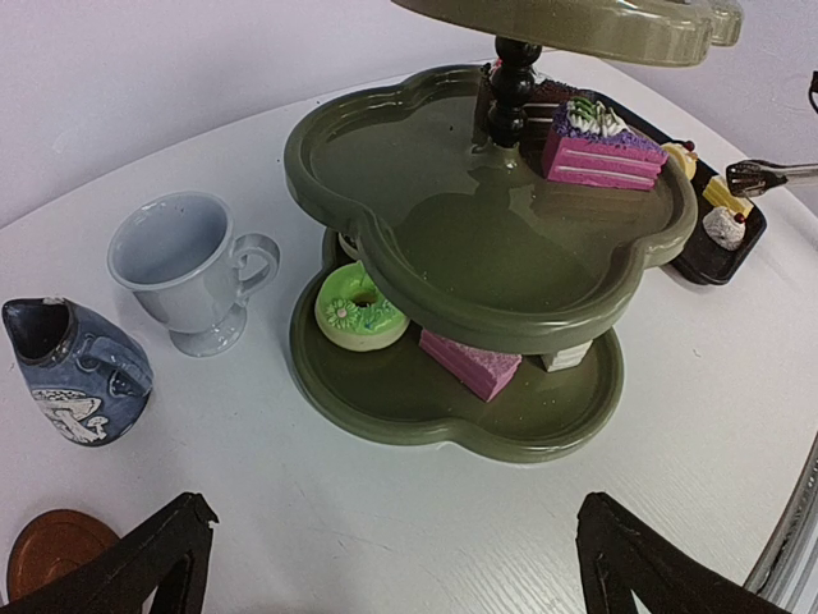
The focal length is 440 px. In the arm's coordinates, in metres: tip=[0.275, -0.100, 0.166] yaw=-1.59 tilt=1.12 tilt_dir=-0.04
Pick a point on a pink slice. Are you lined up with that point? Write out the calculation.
Pink slice: at (470, 361)
Going straight down, the gripper lands at: (381, 568)
Offset right in the picture ≈ 0.055 m
Offset up in the picture ≈ 0.126 m
Picture right, in the arm's axes = (cos(yaw), sin(yaw)) = (cos(-1.59), sin(-1.59)) = (-0.019, -1.000)
Picture up, in the arm's axes = (-sin(yaw), cos(yaw)) = (1.000, -0.019)
Move = offset right · picture right + offset up · picture up = 0.055 · (-0.019, -1.000) + 0.126 · (1.000, -0.019) = (0.125, -0.057) m
New position = tip + move = (0.275, -0.100) + (0.125, -0.057) = (0.400, -0.157) m
Length of the move = √(0.125² + (-0.057)²) = 0.137 m
Lined up (within 0.02 m)? 0.137 ≥ 0.02, so no
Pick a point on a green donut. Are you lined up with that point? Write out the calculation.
Green donut: at (358, 307)
Going straight down, the gripper lands at: (381, 568)
Offset right in the picture ≈ -0.020 m
Offset up in the picture ≈ 0.166 m
Picture right, in the arm's axes = (cos(yaw), sin(yaw)) = (cos(-1.59), sin(-1.59)) = (-0.019, -1.000)
Picture up, in the arm's axes = (-sin(yaw), cos(yaw)) = (1.000, -0.019)
Move = offset right · picture right + offset up · picture up = -0.020 · (-0.019, -1.000) + 0.166 · (1.000, -0.019) = (0.166, 0.017) m
New position = tip + move = (0.275, -0.100) + (0.166, 0.017) = (0.441, -0.083) m
Length of the move = √(0.166² + 0.017²) = 0.167 m
Lined up (within 0.02 m)? 0.167 ≥ 0.02, so no
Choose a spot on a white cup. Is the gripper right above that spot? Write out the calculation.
White cup: at (179, 262)
Going straight down, the gripper lands at: (381, 568)
Offset right in the picture ≈ -0.155 m
Offset up in the picture ≈ 0.187 m
Picture right, in the arm's axes = (cos(yaw), sin(yaw)) = (cos(-1.59), sin(-1.59)) = (-0.019, -1.000)
Picture up, in the arm's axes = (-sin(yaw), cos(yaw)) = (1.000, -0.019)
Move = offset right · picture right + offset up · picture up = -0.155 · (-0.019, -1.000) + 0.187 · (1.000, -0.019) = (0.190, 0.151) m
New position = tip + move = (0.275, -0.100) + (0.190, 0.151) = (0.465, 0.051) m
Length of the move = √(0.190² + 0.151²) = 0.243 m
Lined up (within 0.02 m)? 0.243 ≥ 0.02, so no
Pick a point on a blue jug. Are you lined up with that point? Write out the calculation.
Blue jug: at (77, 371)
Going straight down, the gripper lands at: (381, 568)
Offset right in the picture ≈ -0.190 m
Offset up in the picture ≈ 0.082 m
Picture right, in the arm's axes = (cos(yaw), sin(yaw)) = (cos(-1.59), sin(-1.59)) = (-0.019, -1.000)
Picture up, in the arm's axes = (-sin(yaw), cos(yaw)) = (1.000, -0.019)
Move = offset right · picture right + offset up · picture up = -0.190 · (-0.019, -1.000) + 0.082 · (1.000, -0.019) = (0.086, 0.188) m
New position = tip + move = (0.275, -0.100) + (0.086, 0.188) = (0.361, 0.088) m
Length of the move = √(0.086² + 0.188²) = 0.207 m
Lined up (within 0.02 m)? 0.207 ≥ 0.02, so no
